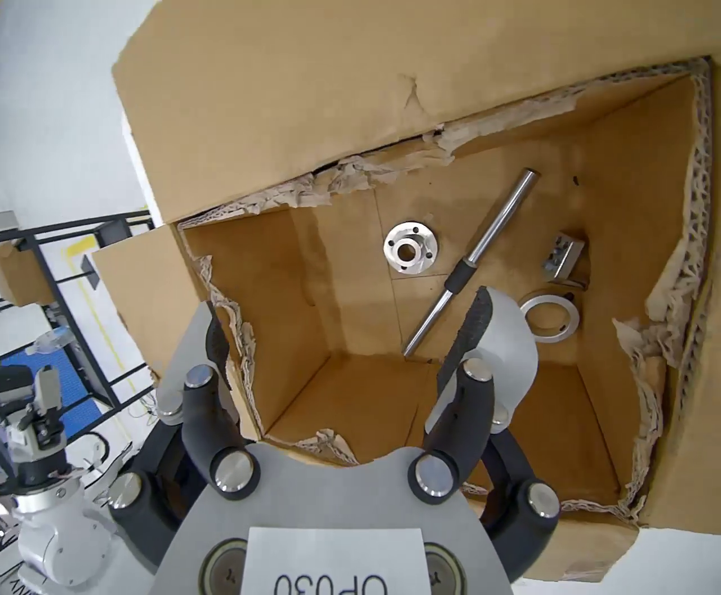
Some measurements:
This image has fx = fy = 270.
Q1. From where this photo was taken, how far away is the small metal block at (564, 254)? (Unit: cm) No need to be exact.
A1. ~21 centimeters

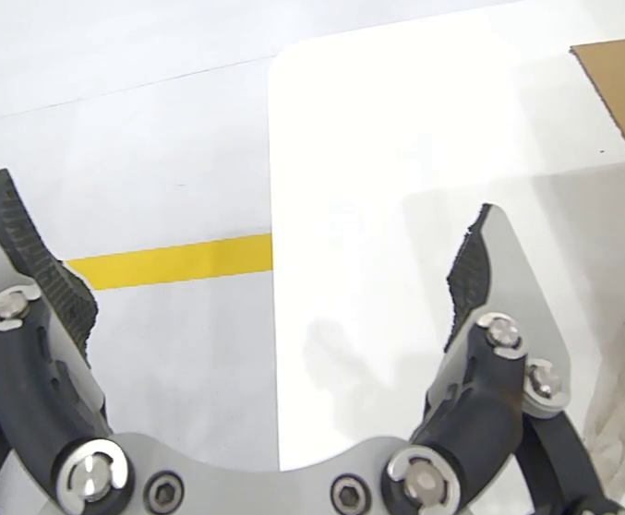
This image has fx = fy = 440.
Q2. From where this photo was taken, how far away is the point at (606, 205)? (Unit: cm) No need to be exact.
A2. ~38 centimeters

